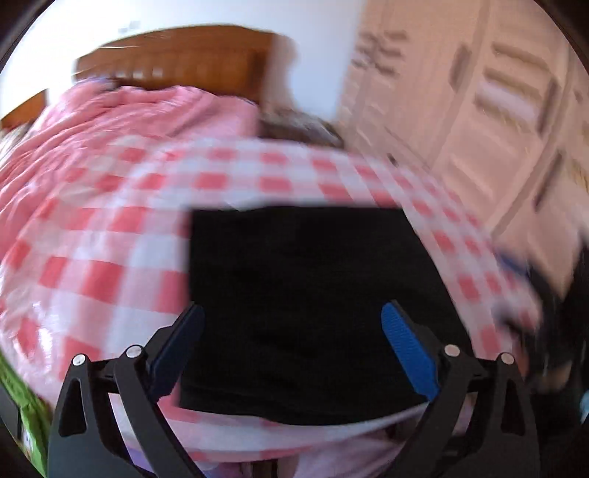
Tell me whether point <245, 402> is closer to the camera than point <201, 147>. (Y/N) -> Y
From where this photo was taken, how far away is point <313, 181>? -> 44.3 cm
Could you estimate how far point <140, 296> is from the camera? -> 21.7 cm
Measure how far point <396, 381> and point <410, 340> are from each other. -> 16.0 cm
